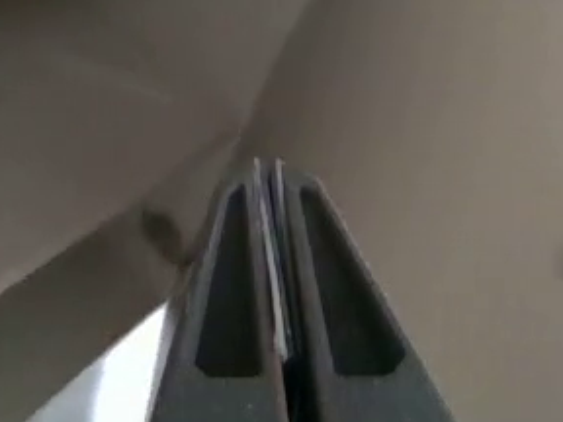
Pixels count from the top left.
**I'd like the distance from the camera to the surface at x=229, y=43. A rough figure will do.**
Estimated at 20 in.

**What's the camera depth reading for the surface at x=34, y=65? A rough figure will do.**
Looks like 19 in.

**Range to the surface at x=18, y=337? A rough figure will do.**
I'd estimate 24 in.

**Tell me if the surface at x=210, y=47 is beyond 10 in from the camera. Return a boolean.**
true

